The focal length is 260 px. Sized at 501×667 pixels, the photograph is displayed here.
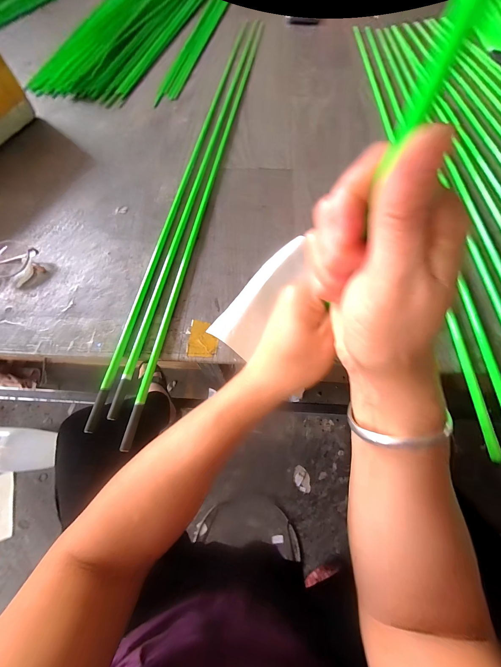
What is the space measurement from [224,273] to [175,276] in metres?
0.061

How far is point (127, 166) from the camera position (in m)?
0.413

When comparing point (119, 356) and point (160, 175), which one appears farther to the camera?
point (160, 175)

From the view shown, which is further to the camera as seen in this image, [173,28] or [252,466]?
[252,466]

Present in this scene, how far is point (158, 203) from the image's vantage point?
377 mm

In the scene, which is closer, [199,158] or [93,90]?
[199,158]

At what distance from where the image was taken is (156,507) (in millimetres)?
203

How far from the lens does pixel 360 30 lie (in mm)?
567

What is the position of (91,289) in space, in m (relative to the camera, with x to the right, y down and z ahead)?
(-0.197, -0.055, 0.319)

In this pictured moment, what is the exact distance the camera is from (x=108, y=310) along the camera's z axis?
0.994 ft

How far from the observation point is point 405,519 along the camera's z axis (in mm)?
169

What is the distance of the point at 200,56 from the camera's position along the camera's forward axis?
54.0 centimetres

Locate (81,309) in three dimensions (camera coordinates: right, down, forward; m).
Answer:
(-0.204, -0.029, 0.309)

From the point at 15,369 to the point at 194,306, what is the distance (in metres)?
1.131

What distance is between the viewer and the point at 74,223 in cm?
36.5

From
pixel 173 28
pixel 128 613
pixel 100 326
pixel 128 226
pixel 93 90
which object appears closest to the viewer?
pixel 128 613

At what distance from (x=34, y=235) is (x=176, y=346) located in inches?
10.91

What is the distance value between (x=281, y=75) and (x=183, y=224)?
40.9 centimetres

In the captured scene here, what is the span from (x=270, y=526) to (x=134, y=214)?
954 millimetres

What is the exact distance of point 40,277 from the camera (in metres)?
0.328

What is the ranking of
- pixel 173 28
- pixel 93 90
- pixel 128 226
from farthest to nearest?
pixel 173 28 → pixel 93 90 → pixel 128 226

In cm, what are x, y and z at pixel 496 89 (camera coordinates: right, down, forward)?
(44.2, -43.8, 46.0)

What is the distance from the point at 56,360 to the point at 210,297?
3.182 ft
